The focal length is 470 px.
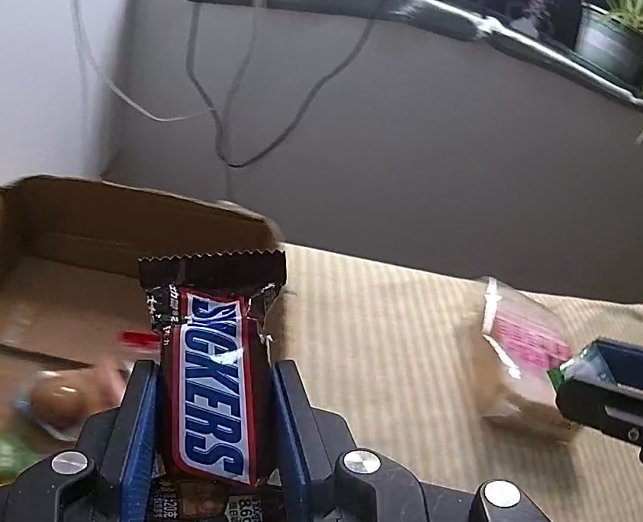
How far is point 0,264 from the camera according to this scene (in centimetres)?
23.0

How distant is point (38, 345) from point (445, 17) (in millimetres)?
602

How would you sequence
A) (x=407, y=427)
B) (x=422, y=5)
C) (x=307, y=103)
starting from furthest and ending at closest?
1. (x=307, y=103)
2. (x=422, y=5)
3. (x=407, y=427)

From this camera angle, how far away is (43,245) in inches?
10.27

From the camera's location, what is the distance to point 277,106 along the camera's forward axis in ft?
2.038

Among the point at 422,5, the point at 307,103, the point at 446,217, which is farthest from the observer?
the point at 446,217

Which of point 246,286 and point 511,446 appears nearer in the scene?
point 246,286

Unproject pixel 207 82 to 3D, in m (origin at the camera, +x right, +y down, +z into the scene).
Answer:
(-0.147, -0.242, 0.590)

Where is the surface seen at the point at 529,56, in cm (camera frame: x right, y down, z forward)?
(32.0, -28.8, 59.5)

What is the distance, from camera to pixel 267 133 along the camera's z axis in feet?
2.116

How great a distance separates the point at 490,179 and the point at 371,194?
7.84 inches

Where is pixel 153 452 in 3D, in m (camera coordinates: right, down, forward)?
(-0.035, 0.042, 0.092)

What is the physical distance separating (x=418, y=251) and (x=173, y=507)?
72.8cm

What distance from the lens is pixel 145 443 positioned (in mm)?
83

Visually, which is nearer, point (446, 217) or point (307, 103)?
point (307, 103)

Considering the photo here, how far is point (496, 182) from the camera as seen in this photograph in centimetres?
71.6

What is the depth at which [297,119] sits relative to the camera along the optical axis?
0.636 m

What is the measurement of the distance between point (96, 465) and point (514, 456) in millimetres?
270

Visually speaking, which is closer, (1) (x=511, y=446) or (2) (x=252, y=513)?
(2) (x=252, y=513)

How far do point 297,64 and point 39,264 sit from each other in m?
0.448

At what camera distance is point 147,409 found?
0.091 m

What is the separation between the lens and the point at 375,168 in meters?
0.690

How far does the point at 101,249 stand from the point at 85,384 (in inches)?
3.91
